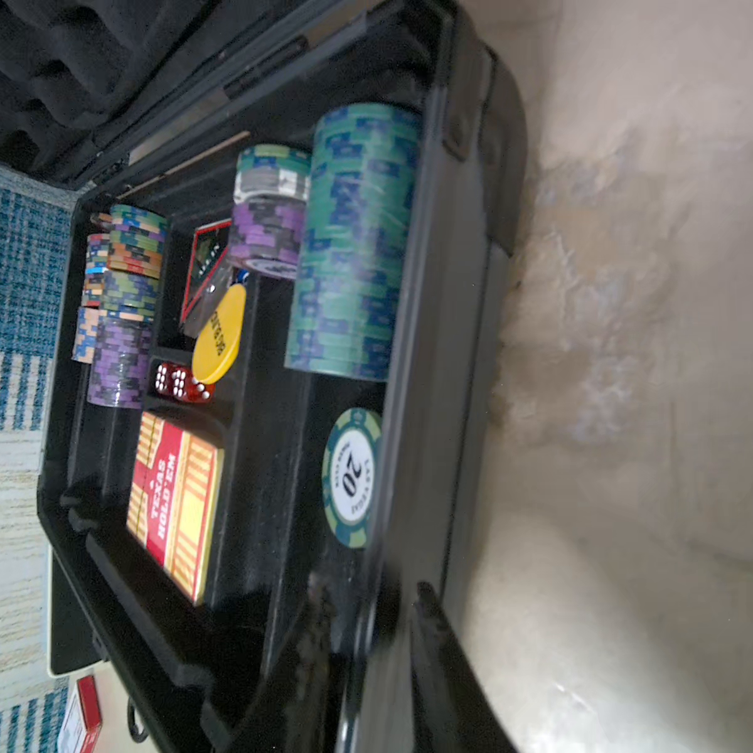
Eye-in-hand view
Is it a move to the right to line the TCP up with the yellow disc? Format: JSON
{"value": false}
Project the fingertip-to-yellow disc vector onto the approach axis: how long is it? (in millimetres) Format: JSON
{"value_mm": 135}
